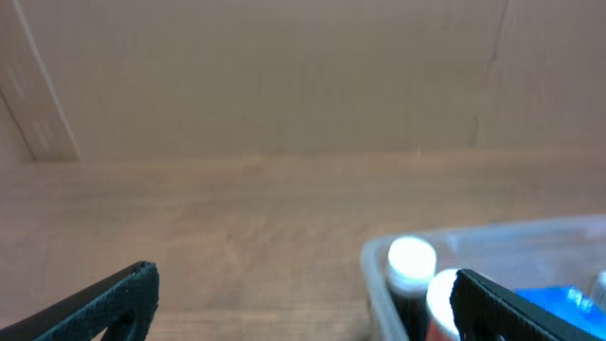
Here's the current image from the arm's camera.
the container at pixel (537,254) sideways correction = Right by 0.20 m
fingertip-to-bottle at pixel (411,256) distance = 0.12 m
the container at pixel (537,254) approach depth from the jaw tips = 0.13 m
